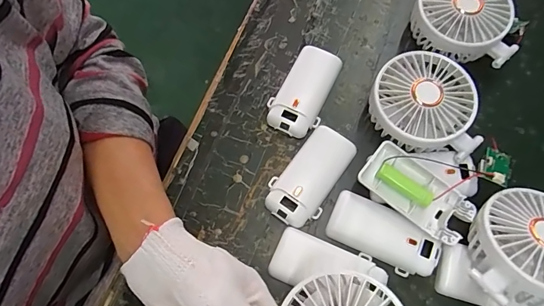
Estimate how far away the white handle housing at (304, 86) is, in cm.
37.4
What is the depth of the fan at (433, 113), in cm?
35.2
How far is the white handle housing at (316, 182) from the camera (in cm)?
34.7
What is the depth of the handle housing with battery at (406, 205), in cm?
33.0
